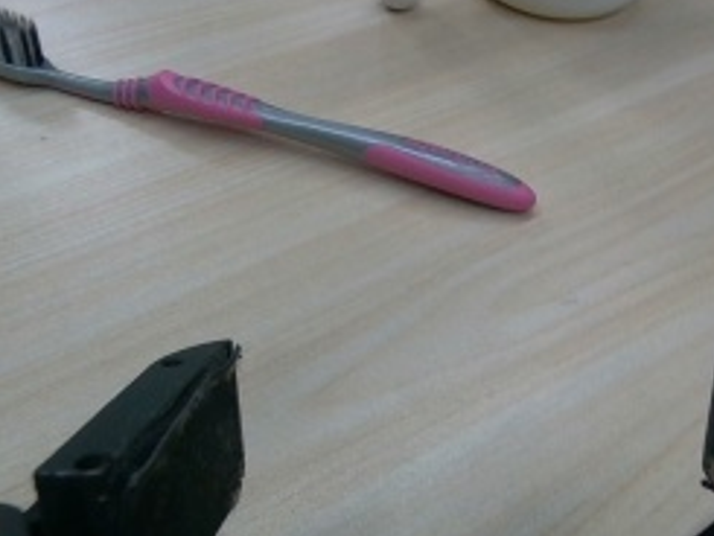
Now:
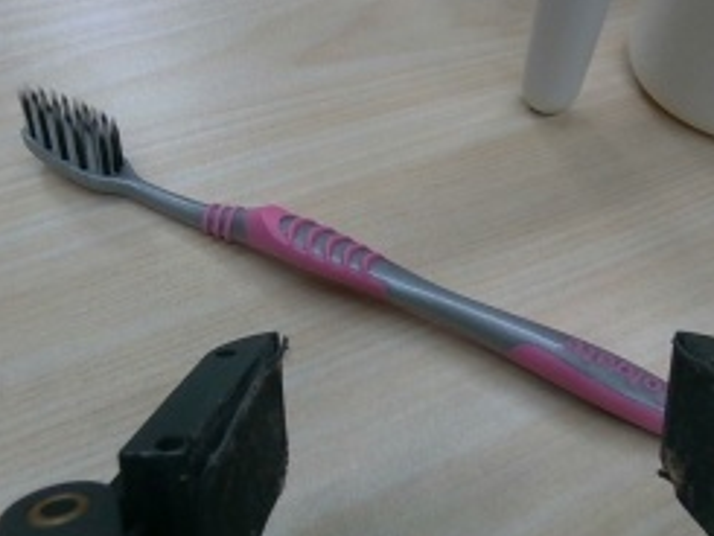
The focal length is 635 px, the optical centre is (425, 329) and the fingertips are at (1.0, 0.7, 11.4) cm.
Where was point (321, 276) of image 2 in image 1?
[211, 122]
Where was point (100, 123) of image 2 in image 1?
[19, 22]
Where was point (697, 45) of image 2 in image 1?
out of view
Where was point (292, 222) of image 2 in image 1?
[183, 81]
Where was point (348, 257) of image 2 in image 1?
[230, 102]
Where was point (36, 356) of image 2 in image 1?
out of view
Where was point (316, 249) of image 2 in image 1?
[204, 98]
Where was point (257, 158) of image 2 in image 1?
[159, 55]
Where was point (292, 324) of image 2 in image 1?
[193, 160]
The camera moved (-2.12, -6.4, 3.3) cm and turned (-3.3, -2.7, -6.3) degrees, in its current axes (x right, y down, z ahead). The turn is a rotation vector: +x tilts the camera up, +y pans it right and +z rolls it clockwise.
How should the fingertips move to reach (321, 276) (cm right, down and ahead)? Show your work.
Same point in image 1: (211, 122)
Lens distortion: small
Without the rotation = (211, 122) rotated by (3.3, 2.7, 6.3) degrees = (266, 63)
Parallax in y = 63 − 276 = -213 px
Pixels from centre = 63 − 329 = -266 px
Depth = (focal length × move down − pixels from centre × move ahead) ÷ parallax = (635 × (-6.4) − (-266) × 3.3) ÷ (-213) = (-4064 − (-877.8)) ÷ (-213) = -3186.2 ÷ (-213) = 15.0 cm
Right of the camera = (x − centre x) × depth ÷ focal length = (321 − 425) × 15.0 ÷ 635 = -2.5 cm
Down from the camera = (y − centre y) × depth ÷ focal length = (276 − 329) × 15.0 ÷ 635 = -1.3 cm
Offset = (right, down, depth) − fingertips = (-2.5, -1.3, 15.0) − (1.0, 0.7, 11.4) = (-3.5, -2.0, 3.6) cm
If I closed now, would that point be between the fingertips? no
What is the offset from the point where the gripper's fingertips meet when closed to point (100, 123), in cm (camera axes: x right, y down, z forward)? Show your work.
Same point in image 1: (19, 22)
Lens distortion: small
Without the rotation = (19, 22) rotated by (3.3, 2.7, 6.3) degrees = (86, -57)
Parallax in y = -57 − 123 = -180 px
Pixels from centre = -57 − 329 = -386 px
Depth = (focal length × move down − pixels from centre × move ahead) ÷ parallax = (635 × (-6.4) − (-386) × 3.3) ÷ (-180) = (-4064 − (-1273.8)) ÷ (-180) = -2790.2 ÷ (-180) = 15.5 cm
Right of the camera = (x − centre x) × depth ÷ focal length = (100 − 425) × 15.5 ÷ 635 = -7.9 cm
Down from the camera = (y − centre y) × depth ÷ focal length = (123 − 329) × 15.5 ÷ 635 = -5.0 cm
Offset = (right, down, depth) − fingertips = (-7.9, -5.0, 15.5) − (1.0, 0.7, 11.4) = (-8.9, -5.7, 4.1) cm
If I closed now, would that point be between the fingertips? no
